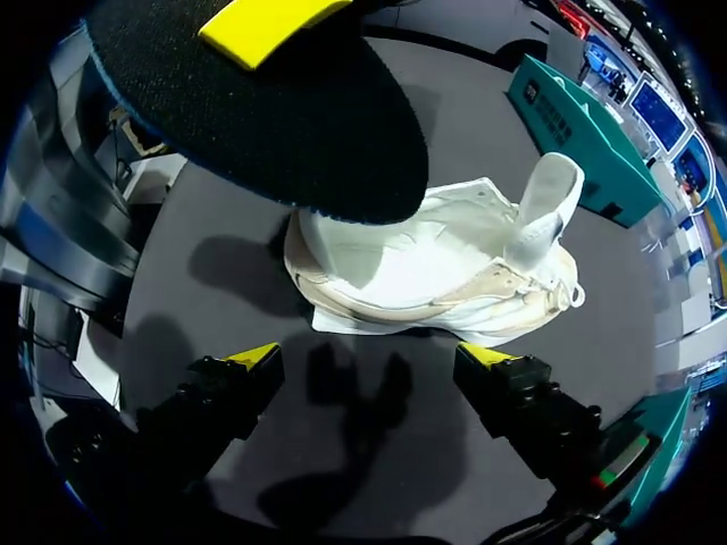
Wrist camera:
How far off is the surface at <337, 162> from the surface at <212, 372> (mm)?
Roughly 81 mm.
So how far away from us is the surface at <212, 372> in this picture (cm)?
Roughly 6.3 cm.
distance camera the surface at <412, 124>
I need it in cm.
Roughly 9.3 cm.
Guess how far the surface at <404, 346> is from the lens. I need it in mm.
Roughly 206 mm.
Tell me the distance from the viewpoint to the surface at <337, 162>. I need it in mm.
Roughly 68 mm.
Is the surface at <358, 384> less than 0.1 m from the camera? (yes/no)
No.
